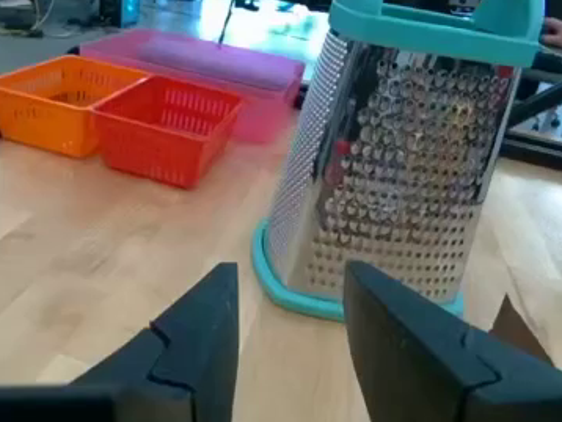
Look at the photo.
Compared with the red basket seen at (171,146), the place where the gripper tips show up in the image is lower.
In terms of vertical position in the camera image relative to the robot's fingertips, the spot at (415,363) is further down.
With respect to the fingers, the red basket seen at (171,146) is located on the left.
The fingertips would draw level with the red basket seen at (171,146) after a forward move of 330 millimeters.
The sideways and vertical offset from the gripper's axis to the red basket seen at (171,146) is 71 millimeters left and 59 millimeters down.
